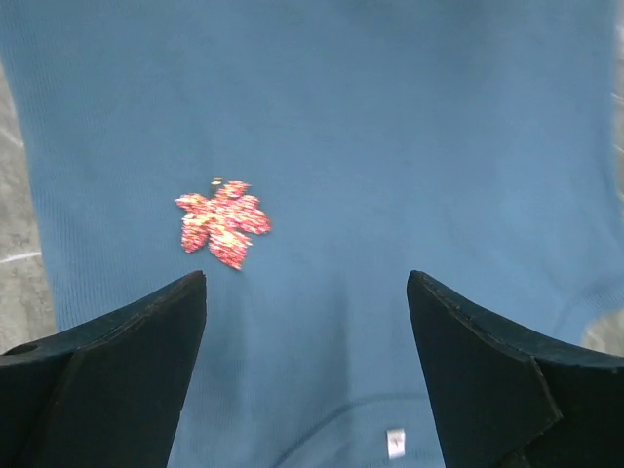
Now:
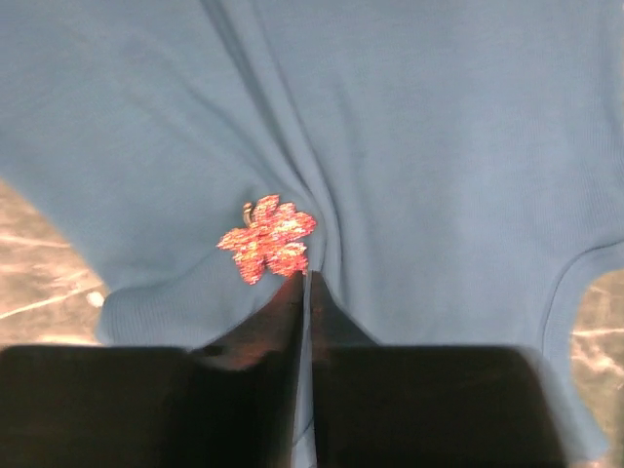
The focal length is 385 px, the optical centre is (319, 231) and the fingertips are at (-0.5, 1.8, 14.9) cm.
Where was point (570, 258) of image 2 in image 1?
[573, 296]
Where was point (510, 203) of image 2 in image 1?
[523, 233]
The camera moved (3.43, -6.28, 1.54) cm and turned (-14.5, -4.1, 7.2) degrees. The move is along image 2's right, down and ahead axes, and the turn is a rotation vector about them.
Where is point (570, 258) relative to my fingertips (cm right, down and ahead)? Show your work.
Match in image 1: (573, 296)
Lens distortion: small
With the camera's turn undone = (573, 296) rotated by (14.5, 4.1, -7.2) degrees = (615, 163)
Disparity in y = 163 − 258 = -95 px
Pixels from centre = 163 − 231 = -68 px
Depth = (focal length × move down − pixels from centre × move ahead) ÷ disparity = (385 × (-6.28) − (-68) × 1.54) ÷ (-95) = (-2417.8 − (-104.72)) ÷ (-95) = -2313.08 ÷ (-95) = 24.3 cm
Right of the camera ≈ 16.0 cm
Down from the camera ≈ 1.7 cm
Offset = (right, down, depth) − fingertips = (16.0, 1.7, 24.3) − (-0.5, 1.8, 14.9) = (16.5, -0.1, 9.4) cm
Between the fingers? no
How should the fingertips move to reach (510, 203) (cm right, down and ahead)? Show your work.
Match in image 1: (523, 233)
Lens distortion: small
With the camera's turn undone = (523, 233) rotated by (14.5, 4.1, -7.2) degrees = (561, 101)
Disparity in y = 101 − 203 = -102 px
Pixels from centre = 101 − 231 = -130 px
Depth = (focal length × move down − pixels from centre × move ahead) ÷ disparity = (385 × (-6.28) − (-130) × 1.54) ÷ (-102) = (-2417.8 − (-200.2)) ÷ (-102) = -2217.6 ÷ (-102) = 21.7 cm
Right of the camera = (x − centre x) × depth ÷ focal length = (510 − 319) × 21.7 ÷ 385 = 10.8 cm
Down from the camera = (y − centre y) × depth ÷ focal length = (203 − 231) × 21.7 ÷ 385 = -1.6 cm
Offset = (right, down, depth) − fingertips = (10.8, -1.6, 21.7) − (-0.5, 1.8, 14.9) = (11.3, -3.4, 6.8) cm
Between the fingers? no
